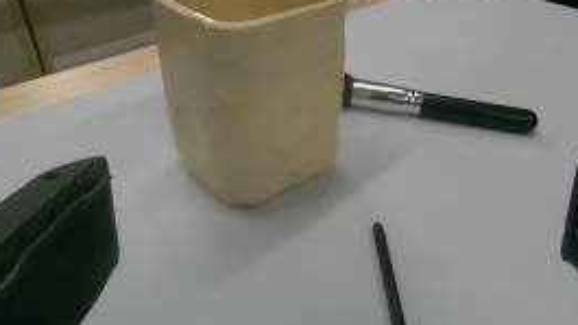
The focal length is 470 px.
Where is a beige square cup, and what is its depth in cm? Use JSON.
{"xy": [225, 125], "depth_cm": 22.6}
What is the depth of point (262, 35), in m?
0.205
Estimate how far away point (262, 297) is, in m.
0.217
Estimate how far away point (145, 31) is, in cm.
156.2
